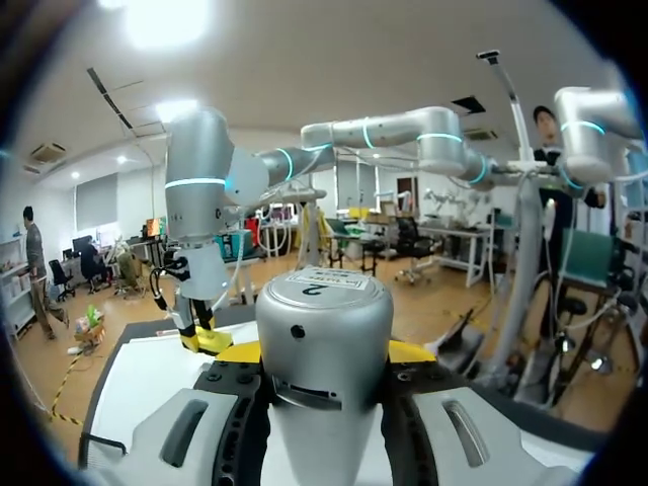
(1) Depth reading at the surface at column 307, row 336 (millimeters)?
Solution: about 62 mm
(2) Find the depth of the probe located at column 325, row 334. I need it in millimeters.
Solution: about 61 mm
(3) What's the depth of the surface at column 189, row 224 in this frame (millimeters)?
Solution: about 244 mm
(4) If I drew a straight line from the surface at column 249, row 324 to the probe located at column 325, row 334, how long would it be (millimeters)?
Solution: about 510 mm
(5) what depth is the surface at column 241, row 186 at
I need it in millimeters.
Solution: about 338 mm
(6) what depth is the surface at column 249, row 324 at
I need it in millimeters.
Solution: about 499 mm
